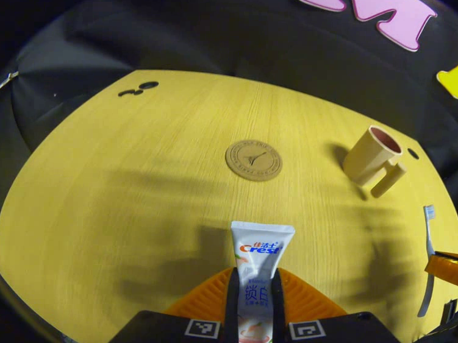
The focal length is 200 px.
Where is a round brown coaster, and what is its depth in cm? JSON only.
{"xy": [254, 159], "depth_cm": 30.3}
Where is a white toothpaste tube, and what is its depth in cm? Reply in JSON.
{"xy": [258, 255], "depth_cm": 12.3}
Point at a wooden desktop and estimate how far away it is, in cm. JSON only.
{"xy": [124, 194], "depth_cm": 20.8}
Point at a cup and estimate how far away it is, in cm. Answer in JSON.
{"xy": [374, 158], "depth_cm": 27.7}
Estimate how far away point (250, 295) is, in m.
0.112
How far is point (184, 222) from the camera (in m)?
0.212
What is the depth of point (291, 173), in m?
0.306
